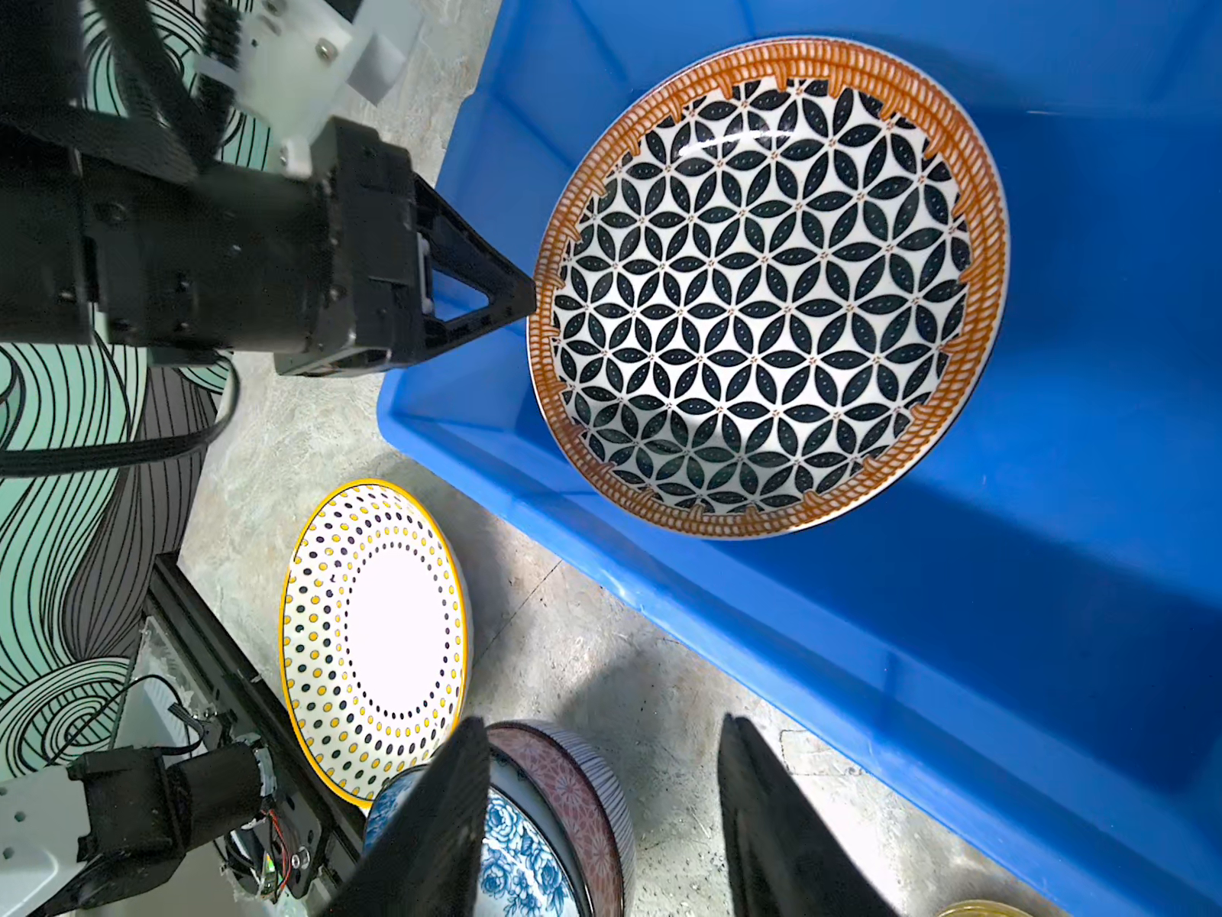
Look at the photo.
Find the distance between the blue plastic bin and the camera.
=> Estimated at 0.196 metres.
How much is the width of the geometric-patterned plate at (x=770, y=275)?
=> 0.199 metres or so.
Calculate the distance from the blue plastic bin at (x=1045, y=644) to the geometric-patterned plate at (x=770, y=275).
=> Close to 0.178 metres.
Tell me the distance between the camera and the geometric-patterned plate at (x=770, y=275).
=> Estimated at 0.244 metres.
